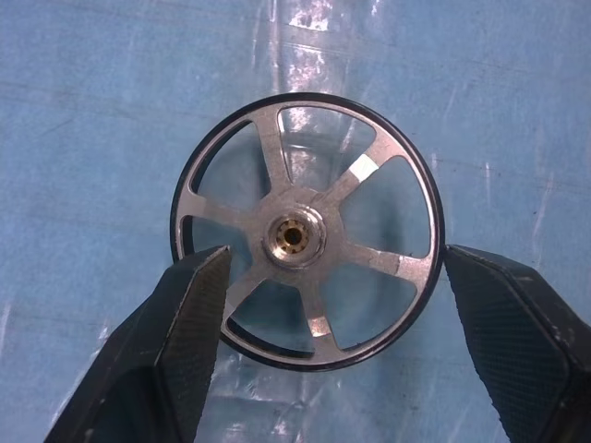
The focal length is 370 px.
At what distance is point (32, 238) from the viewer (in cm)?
14.0

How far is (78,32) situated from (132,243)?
0.294 ft

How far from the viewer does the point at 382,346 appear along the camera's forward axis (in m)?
0.11

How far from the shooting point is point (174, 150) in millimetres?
145

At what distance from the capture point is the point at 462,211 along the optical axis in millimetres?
153

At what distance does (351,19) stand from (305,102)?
69mm

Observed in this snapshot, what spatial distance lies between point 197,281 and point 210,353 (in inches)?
0.67

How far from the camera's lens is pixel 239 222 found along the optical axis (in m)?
0.11

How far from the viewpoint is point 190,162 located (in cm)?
11.8

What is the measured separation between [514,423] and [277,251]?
0.07 meters

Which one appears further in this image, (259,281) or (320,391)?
(320,391)

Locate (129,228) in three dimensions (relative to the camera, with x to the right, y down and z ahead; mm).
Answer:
(-68, 1, 144)

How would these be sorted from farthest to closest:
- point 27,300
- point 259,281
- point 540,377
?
1. point 27,300
2. point 259,281
3. point 540,377

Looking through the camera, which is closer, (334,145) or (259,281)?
(259,281)

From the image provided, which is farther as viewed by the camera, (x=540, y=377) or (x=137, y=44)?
(x=137, y=44)

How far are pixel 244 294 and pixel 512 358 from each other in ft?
0.23

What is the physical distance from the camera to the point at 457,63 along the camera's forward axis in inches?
6.07

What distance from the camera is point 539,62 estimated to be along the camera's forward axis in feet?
0.51

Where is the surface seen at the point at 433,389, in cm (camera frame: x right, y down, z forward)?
(5.6, 6.7, 14.7)

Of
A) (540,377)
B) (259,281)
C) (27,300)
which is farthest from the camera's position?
(27,300)

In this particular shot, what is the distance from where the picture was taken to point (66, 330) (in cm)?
14.0

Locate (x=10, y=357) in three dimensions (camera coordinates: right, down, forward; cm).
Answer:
(-11.2, 5.1, 13.7)
